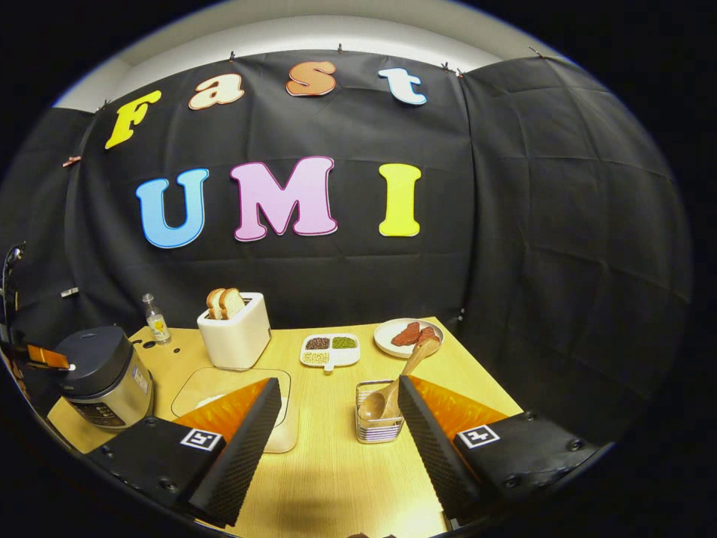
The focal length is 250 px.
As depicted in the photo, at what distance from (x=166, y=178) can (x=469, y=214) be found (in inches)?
47.17

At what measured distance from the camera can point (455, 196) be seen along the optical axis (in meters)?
0.883

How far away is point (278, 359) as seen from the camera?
565 mm

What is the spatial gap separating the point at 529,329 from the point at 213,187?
1.267 meters

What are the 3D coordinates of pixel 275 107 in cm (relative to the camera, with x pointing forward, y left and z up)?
(63.6, 28.1, 66.4)

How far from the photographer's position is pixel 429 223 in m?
0.876

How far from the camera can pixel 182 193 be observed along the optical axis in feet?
2.045

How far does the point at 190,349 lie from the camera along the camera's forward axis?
0.560m

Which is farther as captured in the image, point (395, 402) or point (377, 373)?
point (377, 373)

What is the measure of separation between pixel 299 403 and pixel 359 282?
0.529 metres

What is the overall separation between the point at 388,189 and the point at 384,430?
79.6cm

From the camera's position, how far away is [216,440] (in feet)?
0.179

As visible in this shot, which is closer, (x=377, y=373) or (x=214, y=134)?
(x=377, y=373)

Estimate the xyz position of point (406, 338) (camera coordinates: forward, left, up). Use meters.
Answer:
(0.630, -0.136, -0.218)

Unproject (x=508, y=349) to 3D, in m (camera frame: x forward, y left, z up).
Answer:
(0.781, -0.619, -0.359)

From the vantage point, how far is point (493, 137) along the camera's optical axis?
0.749 metres

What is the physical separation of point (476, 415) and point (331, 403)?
41.1 cm

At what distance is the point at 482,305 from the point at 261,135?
113.4cm

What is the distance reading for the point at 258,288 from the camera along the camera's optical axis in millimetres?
765

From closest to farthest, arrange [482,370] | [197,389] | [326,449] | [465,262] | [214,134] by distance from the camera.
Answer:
1. [326,449]
2. [197,389]
3. [482,370]
4. [214,134]
5. [465,262]

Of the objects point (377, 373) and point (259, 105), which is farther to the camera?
point (259, 105)

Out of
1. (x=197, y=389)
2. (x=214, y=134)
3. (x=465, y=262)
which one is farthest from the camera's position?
(x=465, y=262)

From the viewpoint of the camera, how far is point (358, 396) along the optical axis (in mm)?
344
